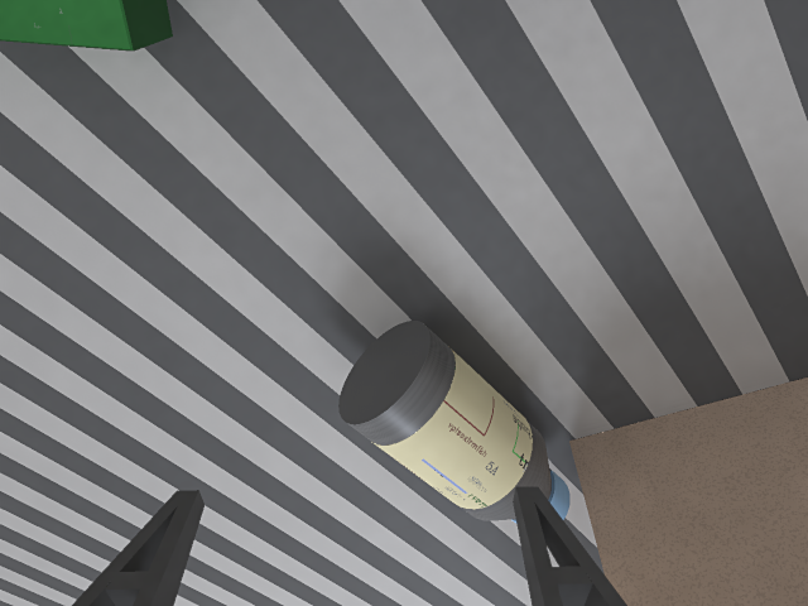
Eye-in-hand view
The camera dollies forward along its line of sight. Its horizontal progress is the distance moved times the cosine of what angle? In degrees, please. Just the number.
54
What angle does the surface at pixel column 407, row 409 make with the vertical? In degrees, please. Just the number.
67
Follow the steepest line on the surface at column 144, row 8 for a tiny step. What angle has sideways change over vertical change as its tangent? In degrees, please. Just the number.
0
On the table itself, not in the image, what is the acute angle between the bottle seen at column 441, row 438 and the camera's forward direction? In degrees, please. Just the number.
46
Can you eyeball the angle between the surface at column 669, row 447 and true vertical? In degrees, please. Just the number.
0
